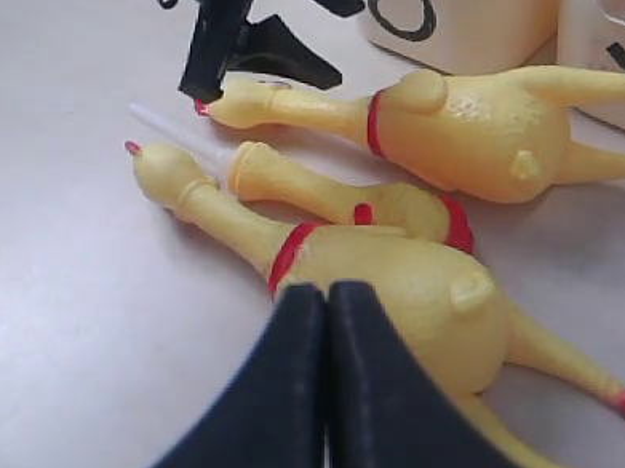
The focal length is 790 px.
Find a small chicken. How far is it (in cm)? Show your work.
Position in the image: (486, 138)
Opposite edges: (476, 77), (479, 198)
Size in the image = √((479 - 476)² + (198 - 77)²) = 121 px
Real size ≈ 7.5 cm
Depth = focal length · real size / size in the image = 790 · 7.5 / 121 = 49.0 cm
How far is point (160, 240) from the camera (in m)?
0.52
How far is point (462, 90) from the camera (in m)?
0.48
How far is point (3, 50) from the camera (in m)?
0.72
